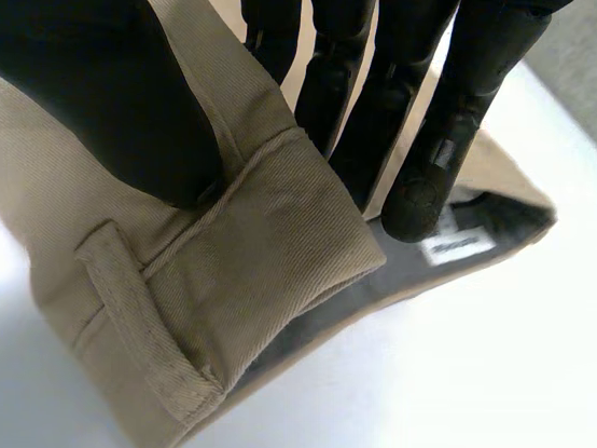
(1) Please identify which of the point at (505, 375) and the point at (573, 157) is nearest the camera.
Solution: point at (505, 375)
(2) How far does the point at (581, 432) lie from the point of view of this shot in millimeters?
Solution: 243
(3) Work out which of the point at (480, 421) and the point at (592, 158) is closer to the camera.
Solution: point at (480, 421)
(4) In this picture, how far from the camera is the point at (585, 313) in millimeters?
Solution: 318
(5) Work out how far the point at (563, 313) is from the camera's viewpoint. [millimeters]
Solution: 300
